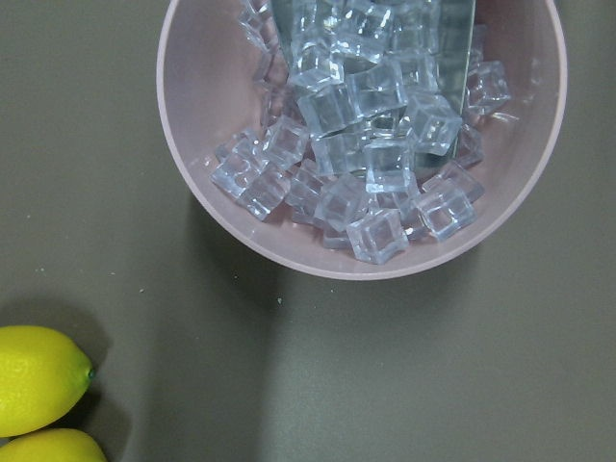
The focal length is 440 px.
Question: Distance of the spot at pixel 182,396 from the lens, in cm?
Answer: 32.1 centimetres.

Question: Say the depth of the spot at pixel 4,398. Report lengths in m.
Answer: 0.259 metres.

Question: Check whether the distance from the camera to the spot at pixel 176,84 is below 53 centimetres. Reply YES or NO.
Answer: YES.

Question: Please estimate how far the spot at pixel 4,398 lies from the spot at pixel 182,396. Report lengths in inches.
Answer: 4.3 inches.

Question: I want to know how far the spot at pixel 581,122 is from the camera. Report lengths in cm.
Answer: 31.3 centimetres.

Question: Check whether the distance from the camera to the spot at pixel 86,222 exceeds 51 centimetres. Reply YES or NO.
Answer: NO.

